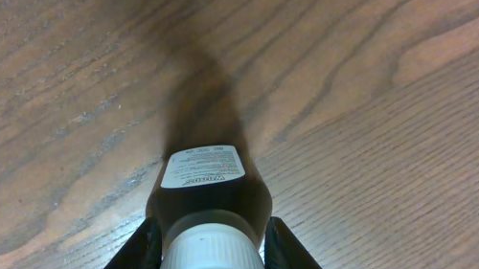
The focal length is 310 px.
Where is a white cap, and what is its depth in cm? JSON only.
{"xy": [212, 268], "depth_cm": 7.2}
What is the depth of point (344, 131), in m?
0.18
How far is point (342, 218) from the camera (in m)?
0.19
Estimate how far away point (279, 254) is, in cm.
7.6
